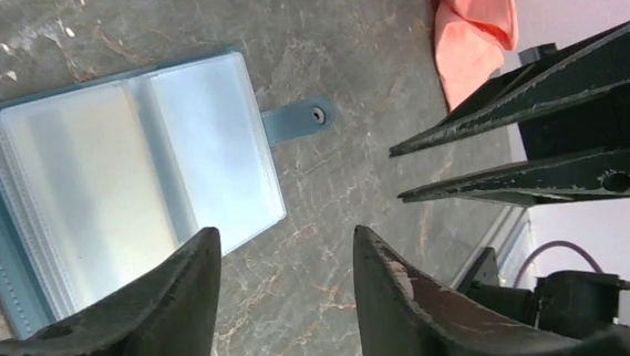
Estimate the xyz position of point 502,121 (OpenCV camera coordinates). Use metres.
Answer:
(0.076, -0.023, 0.199)

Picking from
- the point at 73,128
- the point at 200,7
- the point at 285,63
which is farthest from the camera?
the point at 285,63

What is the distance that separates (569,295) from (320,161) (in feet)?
0.970

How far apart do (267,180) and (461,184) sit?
0.350 ft

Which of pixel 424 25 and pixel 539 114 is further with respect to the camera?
pixel 424 25

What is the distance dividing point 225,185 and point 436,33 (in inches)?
13.32

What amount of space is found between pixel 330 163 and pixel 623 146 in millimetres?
187

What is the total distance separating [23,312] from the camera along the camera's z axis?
17.2 centimetres

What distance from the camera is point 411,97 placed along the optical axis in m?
0.454

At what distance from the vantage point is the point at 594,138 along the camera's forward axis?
211 millimetres

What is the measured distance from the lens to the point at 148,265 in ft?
0.676

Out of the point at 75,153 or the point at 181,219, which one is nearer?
the point at 75,153

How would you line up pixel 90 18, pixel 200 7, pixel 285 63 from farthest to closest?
pixel 285 63
pixel 200 7
pixel 90 18

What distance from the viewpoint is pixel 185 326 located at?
0.334 ft

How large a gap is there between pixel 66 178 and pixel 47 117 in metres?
0.024

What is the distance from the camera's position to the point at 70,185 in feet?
0.592

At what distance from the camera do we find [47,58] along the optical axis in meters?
0.187

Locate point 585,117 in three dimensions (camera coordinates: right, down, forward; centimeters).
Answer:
(11.6, -2.6, 21.2)

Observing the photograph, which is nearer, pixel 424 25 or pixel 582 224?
pixel 424 25

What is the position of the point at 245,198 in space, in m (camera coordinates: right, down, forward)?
(-0.037, 0.011, 0.252)

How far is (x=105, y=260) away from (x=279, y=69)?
165mm

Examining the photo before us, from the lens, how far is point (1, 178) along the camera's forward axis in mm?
161

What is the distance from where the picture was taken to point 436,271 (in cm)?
49.0
